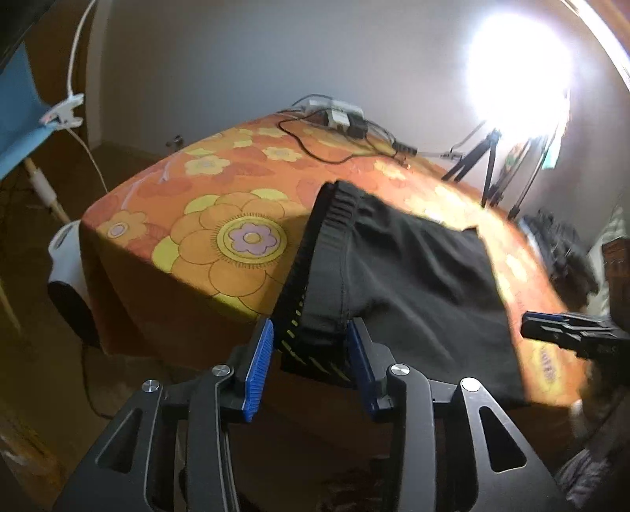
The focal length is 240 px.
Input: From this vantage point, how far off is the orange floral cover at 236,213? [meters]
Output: 0.225
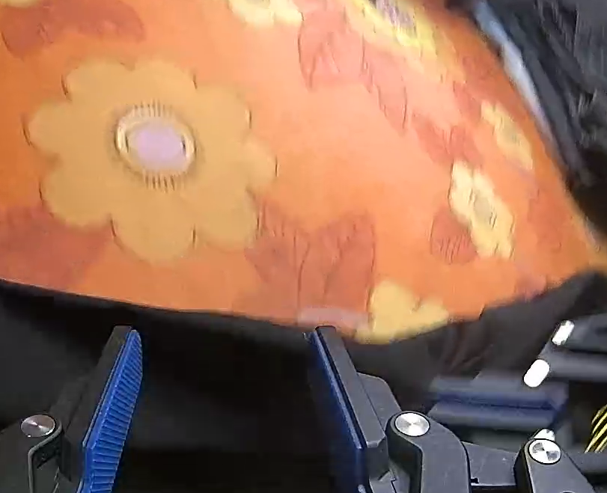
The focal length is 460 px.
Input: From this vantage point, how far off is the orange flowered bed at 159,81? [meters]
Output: 0.190
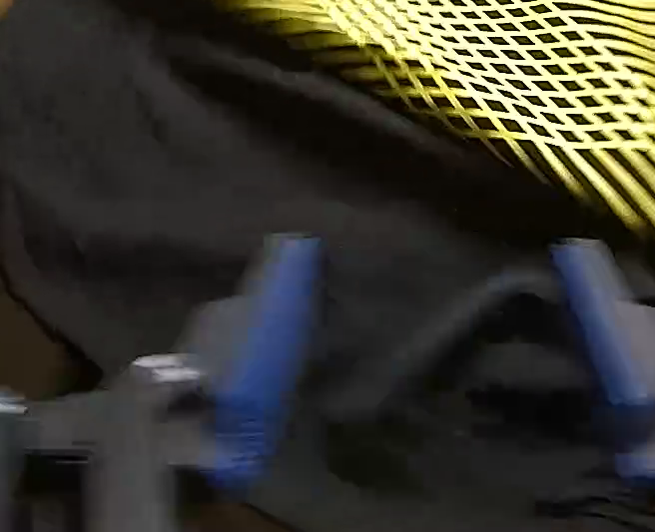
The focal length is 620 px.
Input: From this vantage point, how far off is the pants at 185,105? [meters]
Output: 0.268
